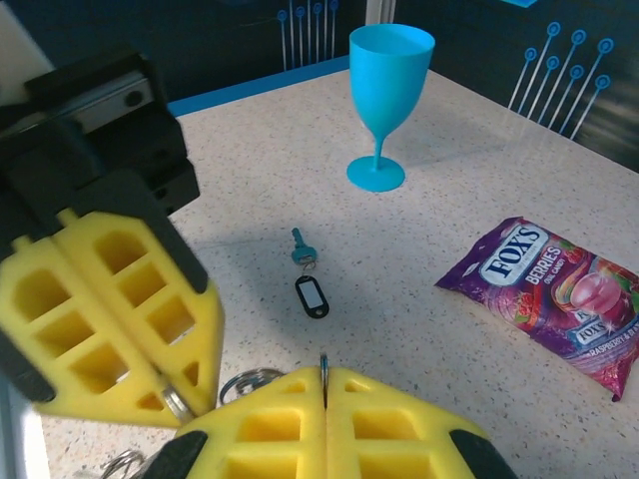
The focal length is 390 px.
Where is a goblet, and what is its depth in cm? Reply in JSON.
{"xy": [389, 94], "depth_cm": 38.5}
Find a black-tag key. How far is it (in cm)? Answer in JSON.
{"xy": [312, 295], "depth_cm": 37.0}
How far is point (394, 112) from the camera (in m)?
0.406
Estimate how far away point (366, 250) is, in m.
0.412
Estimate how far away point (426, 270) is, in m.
0.394
